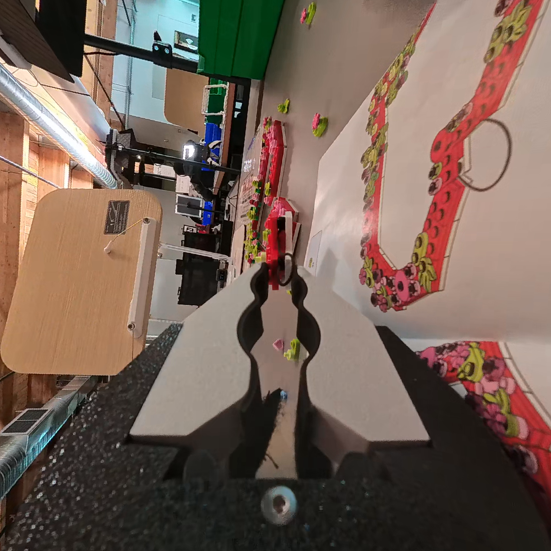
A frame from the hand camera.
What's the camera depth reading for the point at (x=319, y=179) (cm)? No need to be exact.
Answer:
About 21 centimeters.
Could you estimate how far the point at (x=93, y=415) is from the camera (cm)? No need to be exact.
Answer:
About 7 centimeters.
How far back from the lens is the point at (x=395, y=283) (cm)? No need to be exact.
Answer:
About 11 centimeters.
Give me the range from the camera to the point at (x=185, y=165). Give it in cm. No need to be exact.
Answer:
About 371 centimeters.
